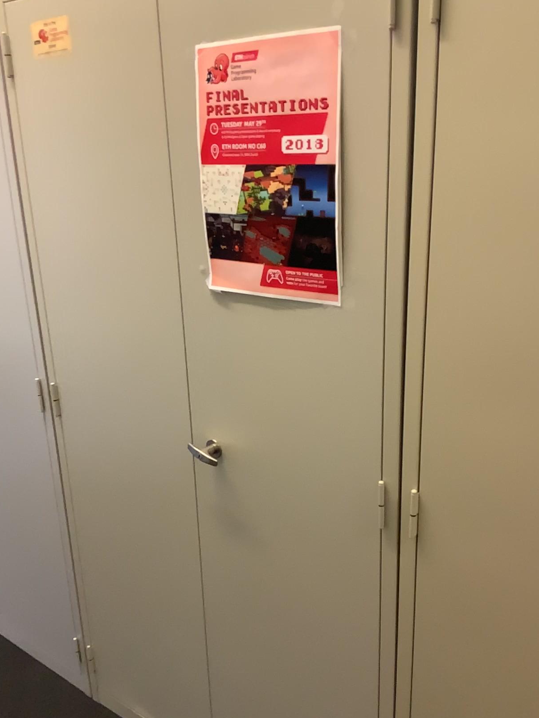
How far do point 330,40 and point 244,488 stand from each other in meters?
0.85

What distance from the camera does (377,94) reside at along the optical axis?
1046mm

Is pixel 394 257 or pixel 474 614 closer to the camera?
pixel 394 257

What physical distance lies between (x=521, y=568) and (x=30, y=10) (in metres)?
1.45

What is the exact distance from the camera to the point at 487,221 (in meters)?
0.99

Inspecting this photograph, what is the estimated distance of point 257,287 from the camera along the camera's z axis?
1287mm

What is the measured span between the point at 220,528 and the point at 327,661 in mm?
352

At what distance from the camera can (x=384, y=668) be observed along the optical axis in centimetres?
133

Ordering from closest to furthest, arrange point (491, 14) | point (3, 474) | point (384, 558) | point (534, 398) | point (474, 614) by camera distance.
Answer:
1. point (491, 14)
2. point (534, 398)
3. point (474, 614)
4. point (384, 558)
5. point (3, 474)

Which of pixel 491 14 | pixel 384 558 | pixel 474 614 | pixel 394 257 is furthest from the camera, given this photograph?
pixel 384 558

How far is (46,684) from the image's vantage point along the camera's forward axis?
7.03 ft

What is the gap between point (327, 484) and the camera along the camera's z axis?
4.30 feet

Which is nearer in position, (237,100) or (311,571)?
(237,100)

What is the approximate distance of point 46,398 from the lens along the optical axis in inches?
73.2

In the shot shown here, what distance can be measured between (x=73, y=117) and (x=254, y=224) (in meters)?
0.54

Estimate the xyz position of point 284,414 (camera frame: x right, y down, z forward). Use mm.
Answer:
(28, 105, 1336)

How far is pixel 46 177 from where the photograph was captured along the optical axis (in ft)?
5.32

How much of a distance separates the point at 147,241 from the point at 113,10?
0.43 m

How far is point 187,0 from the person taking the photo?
1234mm

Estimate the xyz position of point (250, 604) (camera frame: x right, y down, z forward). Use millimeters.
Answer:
(-41, 540, 1546)

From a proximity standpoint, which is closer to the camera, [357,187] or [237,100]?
[357,187]

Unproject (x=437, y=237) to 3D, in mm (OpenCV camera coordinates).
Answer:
(249, -179, 1049)

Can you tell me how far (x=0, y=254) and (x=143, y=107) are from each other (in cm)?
70
